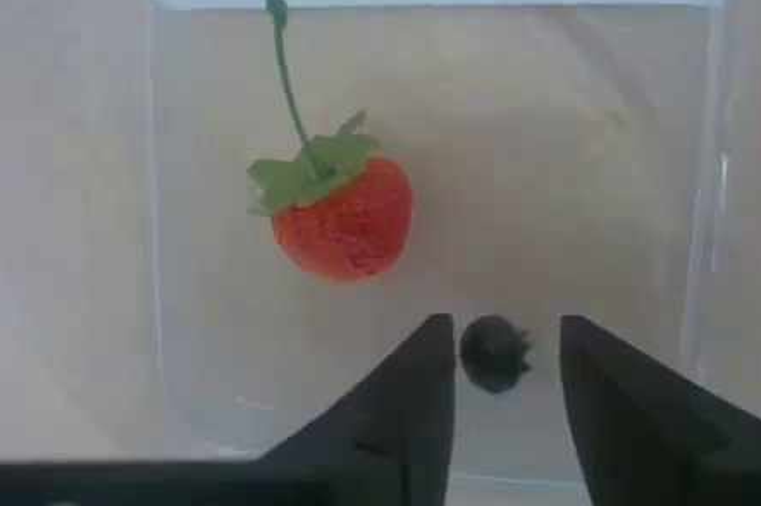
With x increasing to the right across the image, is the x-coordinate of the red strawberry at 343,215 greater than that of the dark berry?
no
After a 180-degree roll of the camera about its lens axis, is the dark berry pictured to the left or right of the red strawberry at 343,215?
left
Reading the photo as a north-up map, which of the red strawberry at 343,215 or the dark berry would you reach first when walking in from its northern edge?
the red strawberry
